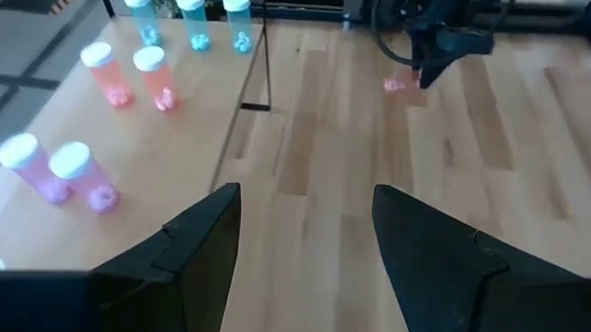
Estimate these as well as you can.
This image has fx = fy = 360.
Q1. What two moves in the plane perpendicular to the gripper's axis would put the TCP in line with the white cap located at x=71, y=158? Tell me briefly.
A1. Shift 15.2 centimeters left and 4.0 centimeters down.

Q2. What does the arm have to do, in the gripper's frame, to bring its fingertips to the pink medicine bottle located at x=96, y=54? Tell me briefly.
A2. 17.4 centimeters left, 1.8 centimeters up and 22.6 centimeters forward, gripper frame.

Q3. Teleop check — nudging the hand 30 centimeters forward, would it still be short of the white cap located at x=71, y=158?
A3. No.

